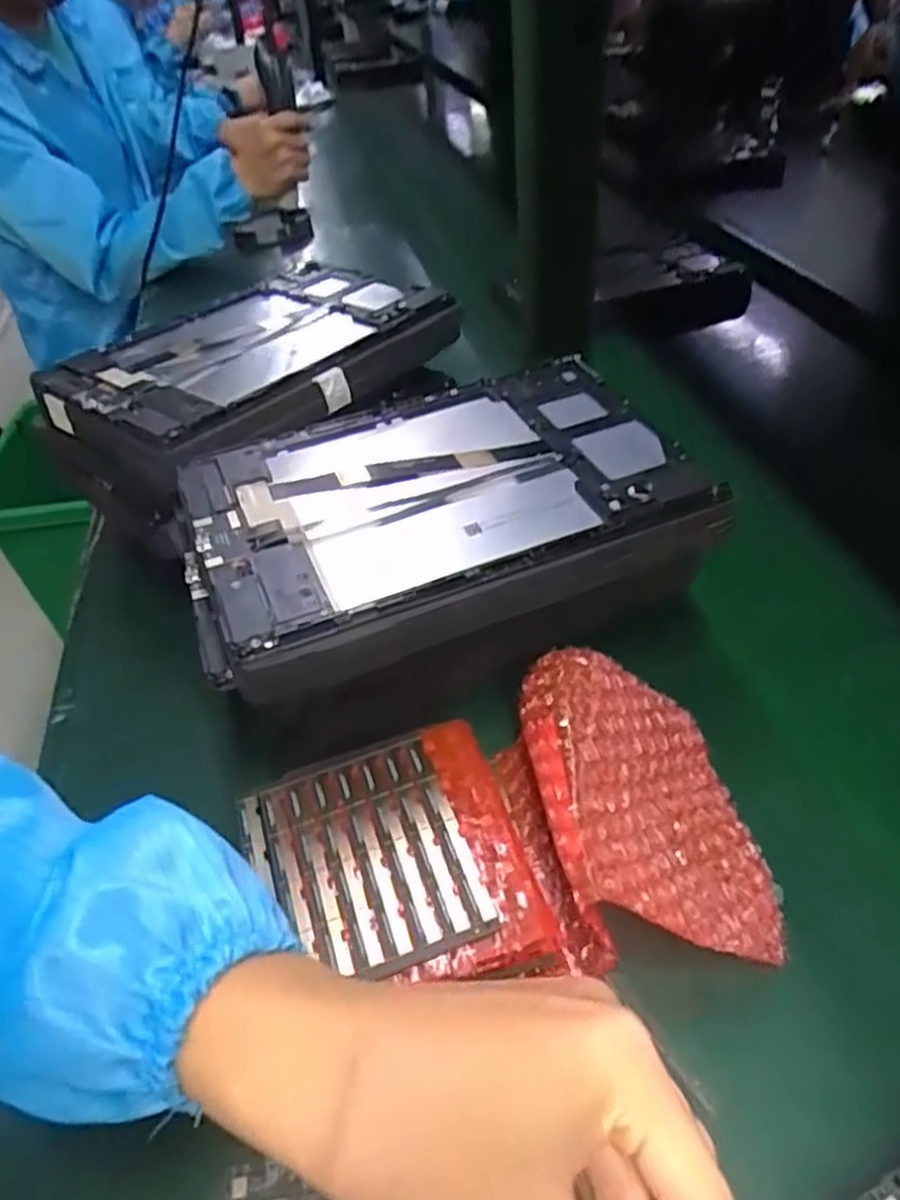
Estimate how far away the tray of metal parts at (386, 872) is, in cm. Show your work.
Opposite edges: (320, 767), (412, 969)
Physical span ≈ 10.0 cm
Span in the image = √((412 - 320)² + (969 - 767)²) = 222 px
Focal length ≈ 770 px
Depth = focal length · physical span / span in the image = 770 · 10.0 / 222 = 34.7 cm
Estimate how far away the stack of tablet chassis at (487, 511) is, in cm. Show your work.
Opposite edges: (197, 641), (728, 487)
Physical span ≈ 28.3 cm
Span in the image = √((728 - 197)² + (641 - 487)²) = 553 px
Depth = focal length · physical span / span in the image = 770 · 28.3 / 553 = 39.4 cm
